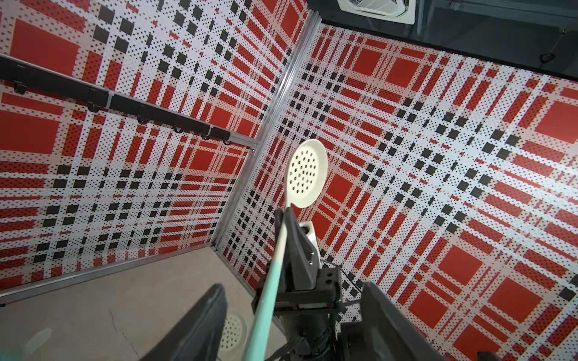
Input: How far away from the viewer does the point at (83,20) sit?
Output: approximately 347 millimetres
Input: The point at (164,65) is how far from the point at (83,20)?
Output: approximately 135 millimetres
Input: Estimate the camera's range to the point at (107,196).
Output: approximately 528 millimetres
